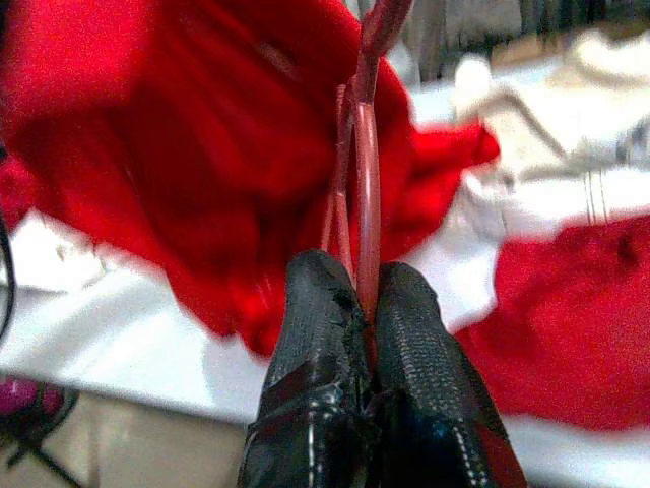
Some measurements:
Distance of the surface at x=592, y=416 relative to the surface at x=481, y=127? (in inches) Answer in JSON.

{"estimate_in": 10}

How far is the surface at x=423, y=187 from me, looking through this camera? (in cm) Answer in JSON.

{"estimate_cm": 33}

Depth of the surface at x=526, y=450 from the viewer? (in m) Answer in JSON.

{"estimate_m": 0.19}

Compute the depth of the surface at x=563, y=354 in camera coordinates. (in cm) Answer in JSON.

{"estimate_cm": 20}

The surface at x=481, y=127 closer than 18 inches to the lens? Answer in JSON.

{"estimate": true}

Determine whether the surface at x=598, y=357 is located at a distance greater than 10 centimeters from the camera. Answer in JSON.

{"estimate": true}

